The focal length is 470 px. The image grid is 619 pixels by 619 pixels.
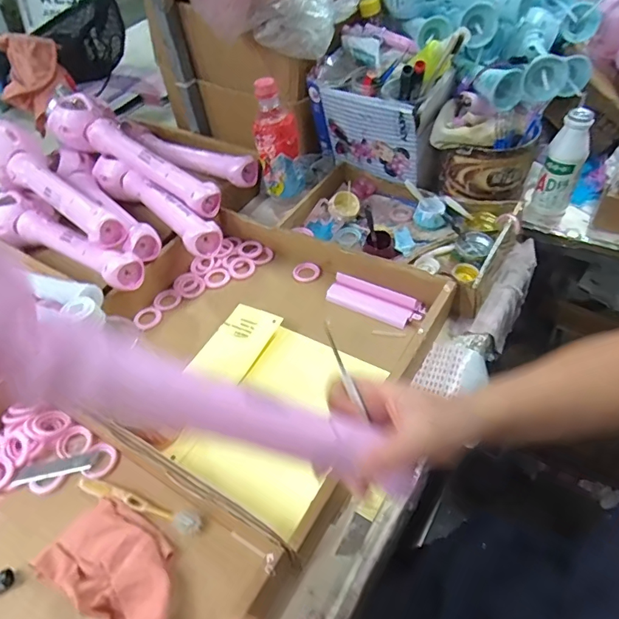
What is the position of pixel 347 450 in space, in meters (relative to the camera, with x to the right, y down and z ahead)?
(0.024, 0.090, 0.298)

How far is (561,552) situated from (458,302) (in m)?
0.278

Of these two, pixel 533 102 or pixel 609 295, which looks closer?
pixel 533 102

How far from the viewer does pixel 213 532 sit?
0.426 m

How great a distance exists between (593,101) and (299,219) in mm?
485

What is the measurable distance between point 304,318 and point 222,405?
1.131ft

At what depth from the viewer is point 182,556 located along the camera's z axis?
413mm

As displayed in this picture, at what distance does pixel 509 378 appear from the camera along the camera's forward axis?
1.200 feet

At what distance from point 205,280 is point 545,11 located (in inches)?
23.76

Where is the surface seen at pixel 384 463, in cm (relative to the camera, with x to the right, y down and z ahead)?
(4.9, 10.1, 30.6)

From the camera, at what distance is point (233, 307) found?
619 mm

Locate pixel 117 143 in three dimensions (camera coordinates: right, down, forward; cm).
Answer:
(-29.9, -25.8, 72.8)

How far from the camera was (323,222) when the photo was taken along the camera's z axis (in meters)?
0.703

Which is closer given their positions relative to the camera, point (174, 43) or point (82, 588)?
point (82, 588)

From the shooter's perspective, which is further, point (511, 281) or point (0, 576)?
point (511, 281)

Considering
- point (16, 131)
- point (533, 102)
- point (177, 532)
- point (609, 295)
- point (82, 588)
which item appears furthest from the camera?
point (609, 295)

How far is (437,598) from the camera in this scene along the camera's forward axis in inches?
18.86

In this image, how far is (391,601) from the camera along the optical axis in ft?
1.596

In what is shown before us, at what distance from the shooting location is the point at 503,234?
1.946 ft

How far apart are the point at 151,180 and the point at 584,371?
2.045ft

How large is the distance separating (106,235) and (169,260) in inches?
4.08

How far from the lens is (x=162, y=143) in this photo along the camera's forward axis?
0.806m

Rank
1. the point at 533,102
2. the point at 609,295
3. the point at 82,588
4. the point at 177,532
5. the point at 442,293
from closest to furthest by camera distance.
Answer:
the point at 82,588 < the point at 177,532 < the point at 442,293 < the point at 533,102 < the point at 609,295
